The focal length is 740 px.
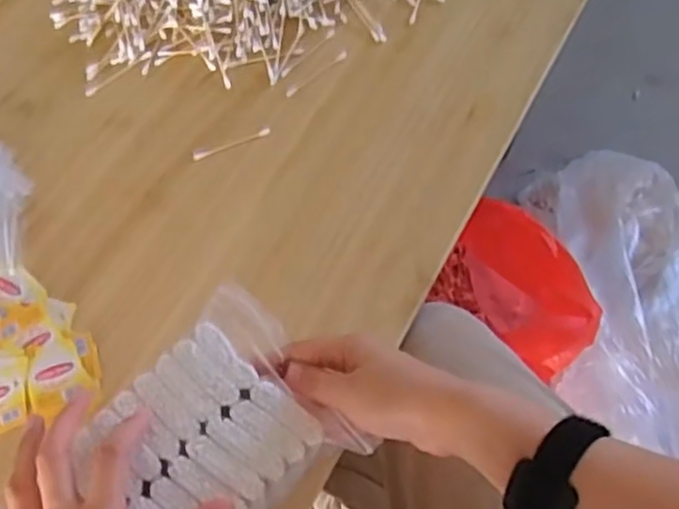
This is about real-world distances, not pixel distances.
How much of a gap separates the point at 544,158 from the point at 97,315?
0.861m

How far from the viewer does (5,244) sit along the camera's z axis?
23.89 inches

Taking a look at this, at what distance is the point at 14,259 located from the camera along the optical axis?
1.983 ft

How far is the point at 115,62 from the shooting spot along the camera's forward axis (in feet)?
2.229

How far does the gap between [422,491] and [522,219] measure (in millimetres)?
397

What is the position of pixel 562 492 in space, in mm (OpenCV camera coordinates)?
(111, 118, 379)

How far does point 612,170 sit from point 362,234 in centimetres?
63.2

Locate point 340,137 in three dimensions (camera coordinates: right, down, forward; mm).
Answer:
(1, -105, 652)

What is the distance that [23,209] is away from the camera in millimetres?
621

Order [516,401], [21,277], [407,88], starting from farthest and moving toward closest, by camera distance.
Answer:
[407,88], [21,277], [516,401]

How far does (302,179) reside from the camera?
2.083 feet

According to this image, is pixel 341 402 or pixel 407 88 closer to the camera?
pixel 341 402

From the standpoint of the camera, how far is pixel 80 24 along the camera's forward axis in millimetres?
684

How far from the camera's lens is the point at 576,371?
820mm

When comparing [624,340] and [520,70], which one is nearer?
[520,70]

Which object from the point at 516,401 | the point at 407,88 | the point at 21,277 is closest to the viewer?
the point at 516,401

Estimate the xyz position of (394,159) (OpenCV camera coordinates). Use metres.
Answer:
(0.048, -0.084, 0.641)

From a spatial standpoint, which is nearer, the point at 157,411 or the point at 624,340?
the point at 157,411

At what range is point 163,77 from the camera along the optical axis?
67.4 cm

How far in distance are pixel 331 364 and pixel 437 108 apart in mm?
284

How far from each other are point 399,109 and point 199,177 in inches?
7.48

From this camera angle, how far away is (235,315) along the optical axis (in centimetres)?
51.6

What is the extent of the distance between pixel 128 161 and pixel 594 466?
0.454 metres
